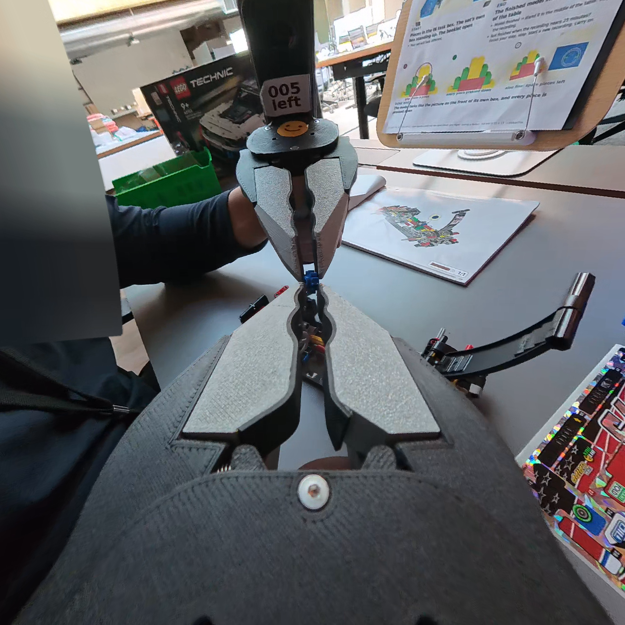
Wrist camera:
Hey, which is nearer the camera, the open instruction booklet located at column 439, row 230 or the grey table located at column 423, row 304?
the grey table
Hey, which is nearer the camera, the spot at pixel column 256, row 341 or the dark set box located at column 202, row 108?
the spot at pixel column 256, row 341
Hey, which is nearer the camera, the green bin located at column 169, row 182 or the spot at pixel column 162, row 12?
the green bin located at column 169, row 182
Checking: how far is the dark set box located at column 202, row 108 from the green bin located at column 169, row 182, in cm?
Looks like 30.0cm.
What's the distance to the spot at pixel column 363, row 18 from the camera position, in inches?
It's 125.9in away.
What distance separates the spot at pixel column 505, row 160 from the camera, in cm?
Approximately 47.2cm.
